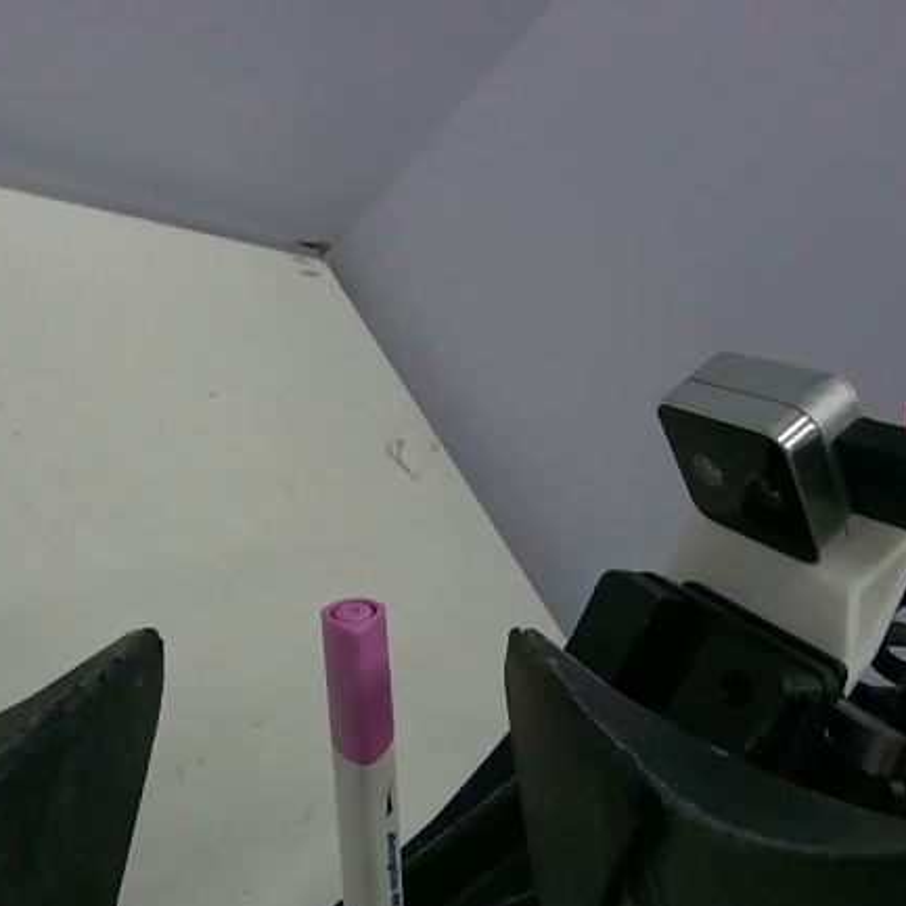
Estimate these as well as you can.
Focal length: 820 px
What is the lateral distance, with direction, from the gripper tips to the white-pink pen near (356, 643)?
I'd say 0.2 cm to the right.

